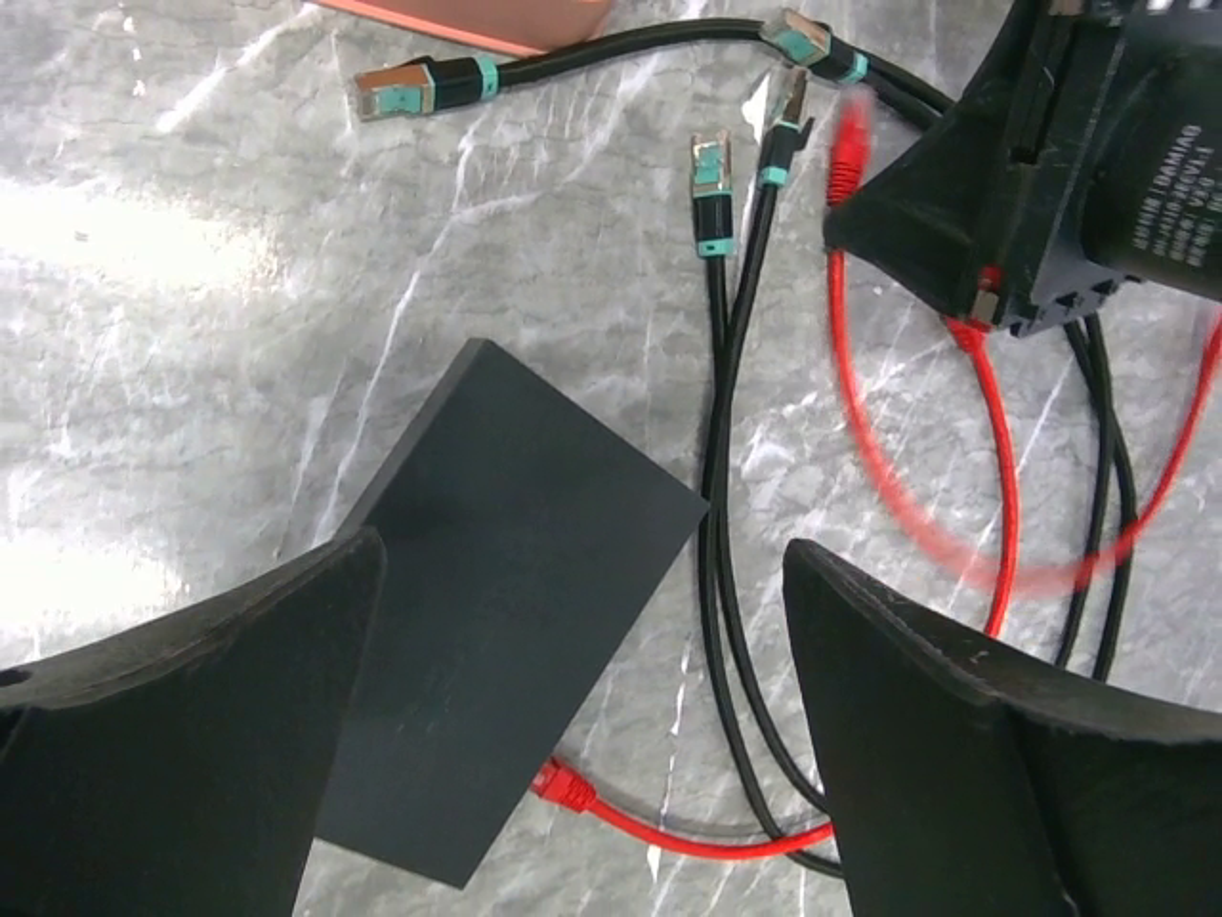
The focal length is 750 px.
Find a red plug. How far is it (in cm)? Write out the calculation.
Position in the image: (850, 148)
Edge pixels: (839, 203), (864, 91)
Apparent span = sqrt((864 - 839)**2 + (203 - 91)**2) = 115 px
Real span ~ 4.6 cm
Distance = focal length * real span / apparent span = 750 * 4.6 / 115 = 30.0 cm
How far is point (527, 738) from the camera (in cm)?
25.4
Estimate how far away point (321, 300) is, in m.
0.229
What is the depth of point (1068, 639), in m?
0.398
